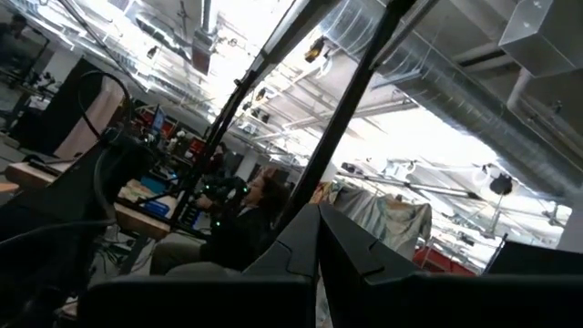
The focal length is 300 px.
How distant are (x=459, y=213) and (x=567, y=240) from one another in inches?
47.02

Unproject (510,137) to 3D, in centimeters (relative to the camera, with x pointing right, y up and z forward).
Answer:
(196.5, 26.5, 264.2)

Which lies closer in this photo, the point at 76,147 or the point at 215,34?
the point at 215,34

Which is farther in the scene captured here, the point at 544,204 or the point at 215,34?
the point at 215,34

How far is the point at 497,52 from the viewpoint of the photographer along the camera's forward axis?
2238 millimetres

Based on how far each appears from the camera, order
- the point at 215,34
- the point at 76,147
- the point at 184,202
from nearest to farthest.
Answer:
the point at 184,202 → the point at 215,34 → the point at 76,147

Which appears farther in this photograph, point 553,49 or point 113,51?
point 113,51

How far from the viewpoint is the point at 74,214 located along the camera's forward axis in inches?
12.61

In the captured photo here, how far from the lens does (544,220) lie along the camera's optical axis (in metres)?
3.312

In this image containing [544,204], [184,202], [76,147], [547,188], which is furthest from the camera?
[76,147]

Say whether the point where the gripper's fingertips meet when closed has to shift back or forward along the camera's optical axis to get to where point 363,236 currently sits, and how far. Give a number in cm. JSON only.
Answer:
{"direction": "back", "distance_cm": 3.5}

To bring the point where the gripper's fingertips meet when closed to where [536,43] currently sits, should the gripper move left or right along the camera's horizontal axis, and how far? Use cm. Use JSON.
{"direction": "right", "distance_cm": 125.3}

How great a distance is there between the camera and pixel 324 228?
0.281 ft

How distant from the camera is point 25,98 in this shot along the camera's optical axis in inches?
181.00

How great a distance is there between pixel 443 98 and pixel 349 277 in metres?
2.786

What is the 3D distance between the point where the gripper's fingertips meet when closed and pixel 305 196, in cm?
55.6

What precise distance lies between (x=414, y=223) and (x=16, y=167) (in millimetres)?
2499

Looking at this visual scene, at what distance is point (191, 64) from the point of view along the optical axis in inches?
186.04

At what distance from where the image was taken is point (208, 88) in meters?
4.840

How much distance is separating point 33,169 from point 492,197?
4.217 metres

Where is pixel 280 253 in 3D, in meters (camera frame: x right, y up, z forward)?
(-0.003, -0.020, 0.067)

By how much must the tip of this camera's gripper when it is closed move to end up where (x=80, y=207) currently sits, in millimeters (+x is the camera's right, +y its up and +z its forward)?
(-251, -27, 222)

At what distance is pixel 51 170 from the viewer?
60.16 inches

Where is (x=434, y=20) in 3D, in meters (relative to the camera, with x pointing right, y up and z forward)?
(1.086, 1.119, 2.243)

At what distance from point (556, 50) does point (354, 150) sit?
10.043 feet

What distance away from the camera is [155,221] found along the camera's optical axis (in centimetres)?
161.4

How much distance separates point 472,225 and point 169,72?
500.2 centimetres
